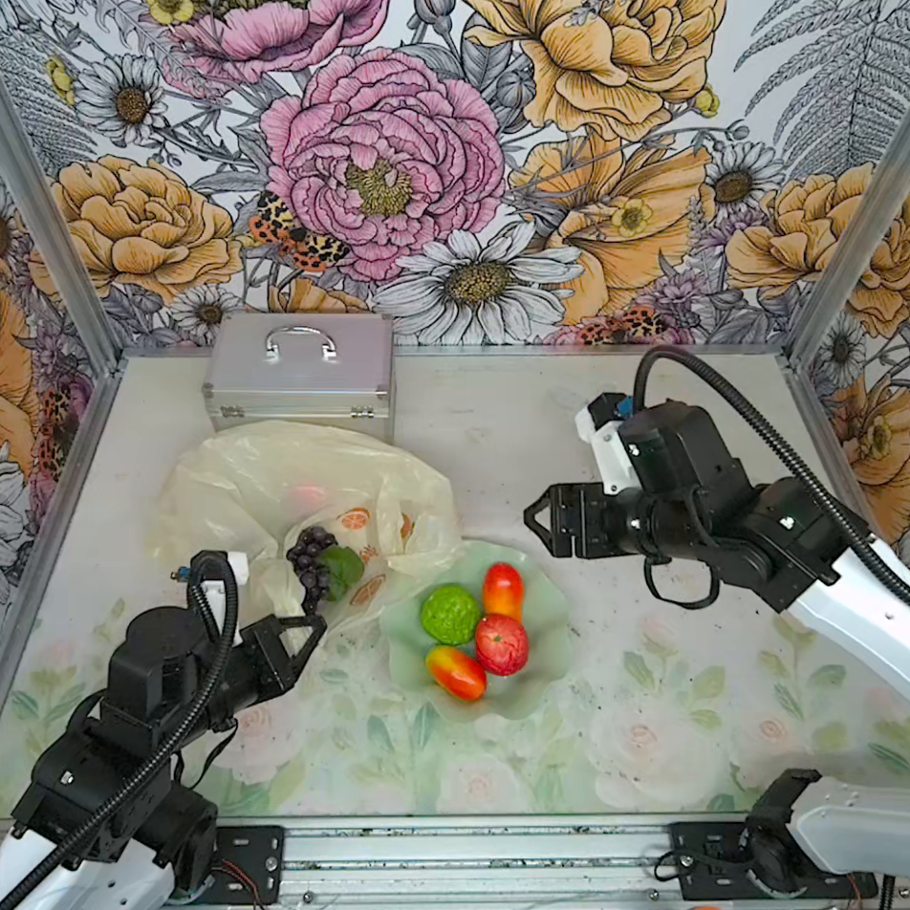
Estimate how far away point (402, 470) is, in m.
0.948
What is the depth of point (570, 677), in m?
0.874
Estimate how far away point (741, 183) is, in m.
1.056
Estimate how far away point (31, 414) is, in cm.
104.6
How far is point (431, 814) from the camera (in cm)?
78.8
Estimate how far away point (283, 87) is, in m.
0.949
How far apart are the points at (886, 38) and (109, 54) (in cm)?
97.2
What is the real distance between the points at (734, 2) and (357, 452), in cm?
71.8
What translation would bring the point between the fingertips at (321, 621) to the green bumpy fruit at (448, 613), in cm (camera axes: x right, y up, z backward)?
13.4, -2.7, -13.3
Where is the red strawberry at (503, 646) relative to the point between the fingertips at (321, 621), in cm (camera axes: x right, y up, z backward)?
19.6, -5.8, -10.3
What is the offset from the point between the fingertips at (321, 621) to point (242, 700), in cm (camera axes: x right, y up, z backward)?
-5.4, -3.9, 10.5
